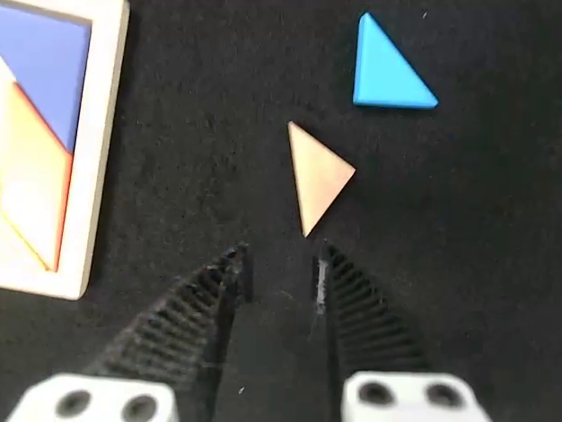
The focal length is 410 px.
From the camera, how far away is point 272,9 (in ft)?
0.554

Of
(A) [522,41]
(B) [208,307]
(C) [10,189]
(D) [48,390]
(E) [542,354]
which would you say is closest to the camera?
(D) [48,390]

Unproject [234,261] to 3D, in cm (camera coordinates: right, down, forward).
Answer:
(-1.4, 1.5, 12.0)

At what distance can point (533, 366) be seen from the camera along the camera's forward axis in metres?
0.212

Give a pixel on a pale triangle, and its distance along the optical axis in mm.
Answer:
(318, 177), 177 mm

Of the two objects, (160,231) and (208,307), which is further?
(160,231)

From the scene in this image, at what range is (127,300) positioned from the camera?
0.594 feet

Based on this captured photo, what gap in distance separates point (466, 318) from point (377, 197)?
0.077m

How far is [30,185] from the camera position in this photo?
162 mm

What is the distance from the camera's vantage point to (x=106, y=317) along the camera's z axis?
181 millimetres

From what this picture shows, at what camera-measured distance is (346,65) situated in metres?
0.176

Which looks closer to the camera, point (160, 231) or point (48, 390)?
point (48, 390)

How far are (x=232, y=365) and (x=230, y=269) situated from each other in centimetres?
9.5

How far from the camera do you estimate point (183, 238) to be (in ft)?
0.589

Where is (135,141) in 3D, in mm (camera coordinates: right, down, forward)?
(-61, -29, 171)

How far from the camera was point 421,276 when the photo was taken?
196mm

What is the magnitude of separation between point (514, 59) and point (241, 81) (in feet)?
0.405

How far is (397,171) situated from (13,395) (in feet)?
0.656
